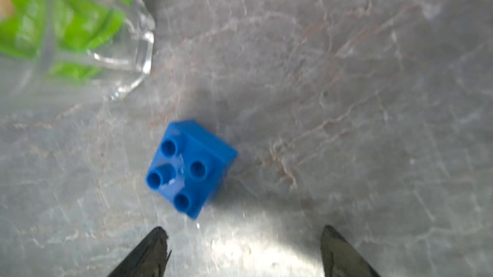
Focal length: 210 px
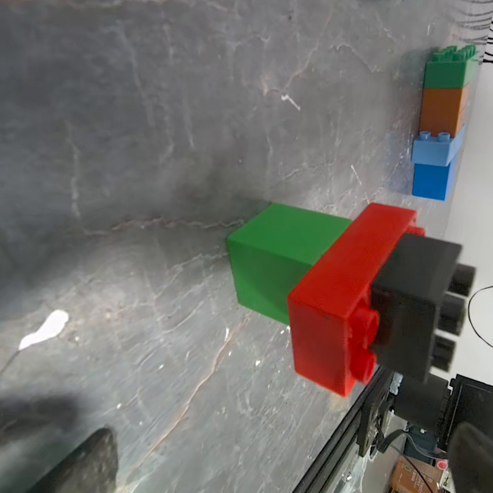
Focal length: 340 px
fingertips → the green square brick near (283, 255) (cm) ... 5
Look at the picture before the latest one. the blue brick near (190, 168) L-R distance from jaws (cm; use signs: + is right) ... -2
